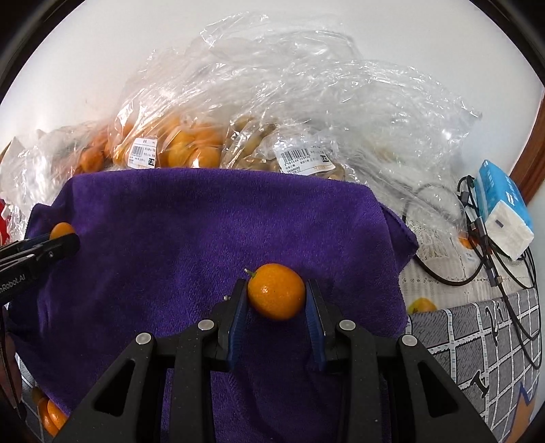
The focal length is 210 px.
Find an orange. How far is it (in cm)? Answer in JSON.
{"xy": [277, 292], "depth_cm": 10.1}
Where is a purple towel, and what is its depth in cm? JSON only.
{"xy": [169, 240], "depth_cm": 14.8}
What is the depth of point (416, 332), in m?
0.113
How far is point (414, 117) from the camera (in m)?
0.158
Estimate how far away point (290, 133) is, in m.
0.167
